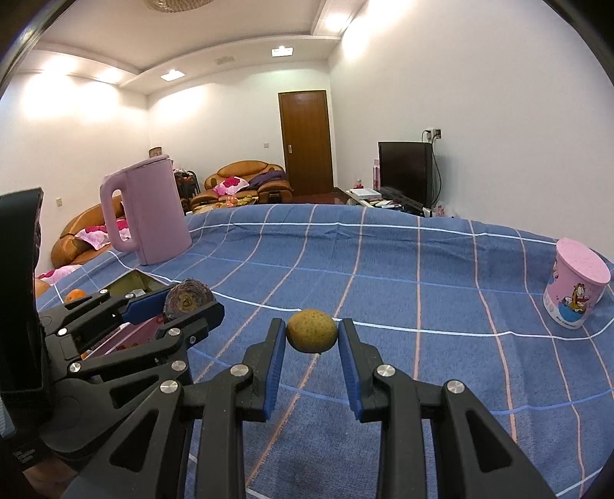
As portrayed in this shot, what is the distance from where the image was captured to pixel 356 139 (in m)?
2.857

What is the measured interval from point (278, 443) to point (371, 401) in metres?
0.109

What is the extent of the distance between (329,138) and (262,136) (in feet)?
4.022

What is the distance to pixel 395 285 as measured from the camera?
28.4 cm

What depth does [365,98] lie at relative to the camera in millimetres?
2222

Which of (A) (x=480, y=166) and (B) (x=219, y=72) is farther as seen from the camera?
(B) (x=219, y=72)

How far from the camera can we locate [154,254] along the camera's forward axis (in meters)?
0.412

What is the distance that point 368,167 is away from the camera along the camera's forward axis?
2.647m

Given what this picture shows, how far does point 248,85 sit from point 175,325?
463.3 centimetres

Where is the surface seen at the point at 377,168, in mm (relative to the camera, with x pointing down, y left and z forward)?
(-952, -668, 2141)

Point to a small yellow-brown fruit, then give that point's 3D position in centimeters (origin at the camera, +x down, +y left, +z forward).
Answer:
(312, 331), at (3.3, -0.1, 11.4)

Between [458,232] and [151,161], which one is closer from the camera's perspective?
[458,232]

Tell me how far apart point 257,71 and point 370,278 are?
182.66 inches

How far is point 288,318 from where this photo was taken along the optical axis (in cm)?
24.8

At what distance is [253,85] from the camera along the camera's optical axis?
10.702 feet

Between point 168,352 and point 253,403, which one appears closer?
point 253,403

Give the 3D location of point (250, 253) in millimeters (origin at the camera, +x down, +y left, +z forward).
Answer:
(-18, 101, 397)

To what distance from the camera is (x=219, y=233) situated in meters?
0.465
